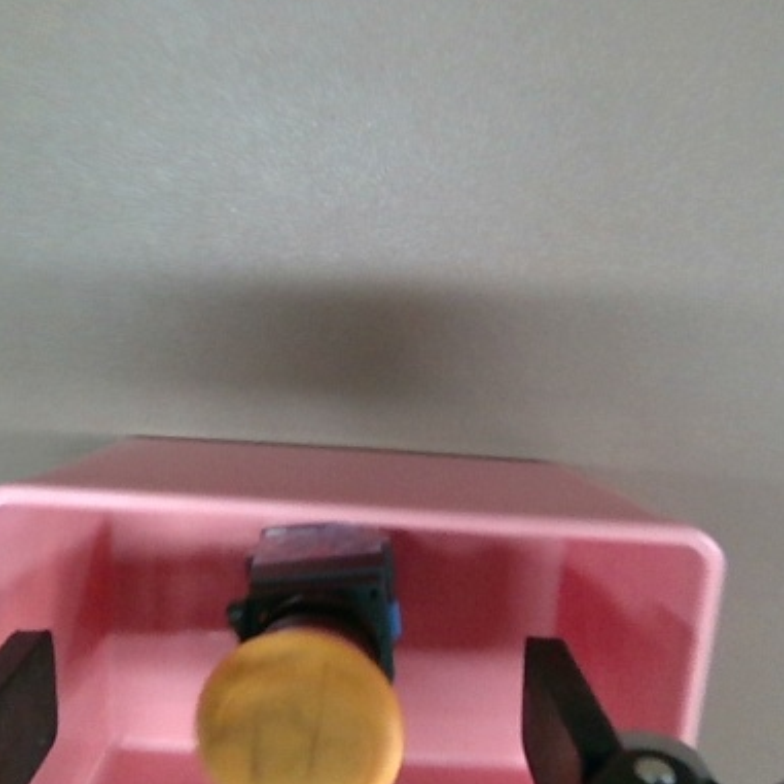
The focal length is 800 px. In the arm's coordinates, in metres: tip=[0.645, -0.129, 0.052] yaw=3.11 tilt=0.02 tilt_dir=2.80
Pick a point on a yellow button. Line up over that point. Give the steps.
Yellow button: at (299, 737)
Going straight down, the gripper lands at: (296, 657)
Error right in the picture ~ 0.001 m
Error up in the picture ~ -0.001 m
Picture right, in the arm's axes = (cos(yaw), sin(yaw)) = (cos(3.11), sin(3.11)) = (-1.000, 0.032)
Picture up, in the arm's axes = (-sin(yaw), cos(yaw)) = (-0.032, -1.000)
Move = error right * picture right + error up * picture up = 0.001 * (-1.000, 0.032) + (-0.001) * (-0.032, -1.000) = (-0.001, 0.001) m
Target = tip + move = (0.645, -0.129) + (-0.001, 0.001) = (0.644, -0.128) m
Distance to move = sqrt((-0.001)**2 + 0.001**2) = 0.001 m
Lined up before moving (within 0.02 m)? 0.001 < 0.02, so yes
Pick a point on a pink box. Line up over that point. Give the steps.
Pink box: at (344, 499)
Going straight down, the gripper lands at: (296, 657)
Error right in the picture ~ 0.010 m
Error up in the picture ~ 0.031 m
Picture right, in the arm's axes = (cos(yaw), sin(yaw)) = (cos(3.11), sin(3.11)) = (-1.000, 0.032)
Picture up, in the arm's axes = (-sin(yaw), cos(yaw)) = (-0.032, -1.000)
Move = error right * picture right + error up * picture up = 0.010 * (-1.000, 0.032) + 0.031 * (-0.032, -1.000) = (-0.011, -0.031) m
Target = tip + move = (0.645, -0.129) + (-0.011, -0.031) = (0.634, -0.160) m
Distance to move = sqrt((-0.011)**2 + (-0.031)**2) = 0.033 m
Lined up before moving (within 0.02 m)? 0.033 >= 0.02, so no
